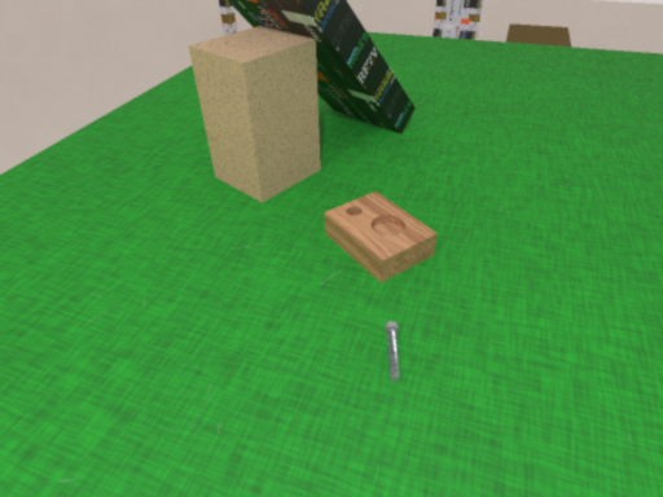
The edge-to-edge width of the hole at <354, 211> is 1.1cm.
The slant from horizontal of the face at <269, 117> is 90 degrees.
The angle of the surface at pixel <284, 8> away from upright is 43 degrees.
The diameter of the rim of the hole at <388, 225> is 2.3cm.
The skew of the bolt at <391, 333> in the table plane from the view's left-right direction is 87 degrees.
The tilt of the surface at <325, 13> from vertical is 0 degrees.
